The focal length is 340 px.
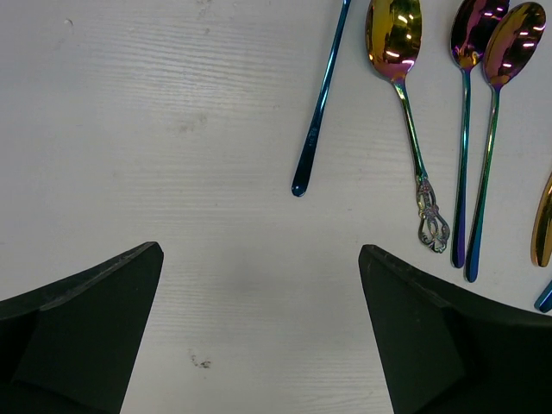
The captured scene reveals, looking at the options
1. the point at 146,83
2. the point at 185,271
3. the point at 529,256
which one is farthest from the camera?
the point at 529,256

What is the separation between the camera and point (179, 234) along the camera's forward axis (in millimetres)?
254

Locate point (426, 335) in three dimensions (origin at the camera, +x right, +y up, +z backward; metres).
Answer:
(0.040, -0.032, -0.086)

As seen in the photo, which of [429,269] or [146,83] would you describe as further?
[429,269]

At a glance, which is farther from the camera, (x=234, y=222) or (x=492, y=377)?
(x=234, y=222)

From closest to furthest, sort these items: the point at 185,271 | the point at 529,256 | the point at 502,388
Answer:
the point at 502,388 < the point at 185,271 < the point at 529,256

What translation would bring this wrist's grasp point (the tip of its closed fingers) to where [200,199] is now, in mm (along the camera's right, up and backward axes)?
(-48, 26, -102)

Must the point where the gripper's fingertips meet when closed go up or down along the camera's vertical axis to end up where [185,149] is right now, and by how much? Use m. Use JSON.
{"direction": "up", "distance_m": 0.062}

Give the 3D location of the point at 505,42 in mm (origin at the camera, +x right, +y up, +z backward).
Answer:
(163, 118, -232)

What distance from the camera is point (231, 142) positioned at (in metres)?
0.247

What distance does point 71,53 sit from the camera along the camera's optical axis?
230mm

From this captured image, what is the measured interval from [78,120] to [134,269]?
0.168m

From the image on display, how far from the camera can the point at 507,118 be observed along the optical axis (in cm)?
26.1

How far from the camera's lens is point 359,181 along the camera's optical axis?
0.259 meters

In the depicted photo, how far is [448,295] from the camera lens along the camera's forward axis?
87 mm

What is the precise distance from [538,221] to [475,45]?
0.152 meters

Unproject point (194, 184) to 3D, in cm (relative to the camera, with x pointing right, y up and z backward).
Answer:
(-5.8, 2.1, -25.0)

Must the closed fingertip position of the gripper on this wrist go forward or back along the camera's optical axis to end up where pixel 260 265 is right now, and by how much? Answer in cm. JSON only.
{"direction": "forward", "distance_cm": 11.3}

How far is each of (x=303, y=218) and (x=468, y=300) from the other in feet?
0.589

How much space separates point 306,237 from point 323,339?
87 millimetres

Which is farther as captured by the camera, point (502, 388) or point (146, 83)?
point (146, 83)

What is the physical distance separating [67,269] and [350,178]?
225 millimetres

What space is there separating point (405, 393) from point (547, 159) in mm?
266

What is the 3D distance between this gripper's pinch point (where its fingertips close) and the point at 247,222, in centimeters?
10.9

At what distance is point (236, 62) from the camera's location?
0.240 m

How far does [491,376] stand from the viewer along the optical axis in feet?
0.203

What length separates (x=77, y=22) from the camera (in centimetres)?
22.8
